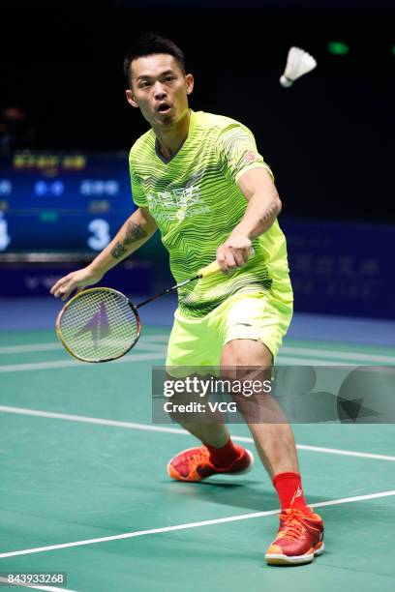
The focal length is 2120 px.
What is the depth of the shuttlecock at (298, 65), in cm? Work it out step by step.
Endpoints: (298, 47), (285, 87)
Real span ≈ 24.9 cm
Apparent span = √((298 - 285)² + (87 - 47)²) = 42 px
Depth = focal length × real span / apparent span = 2120 × 24.9 / 42 = 1256.9 cm
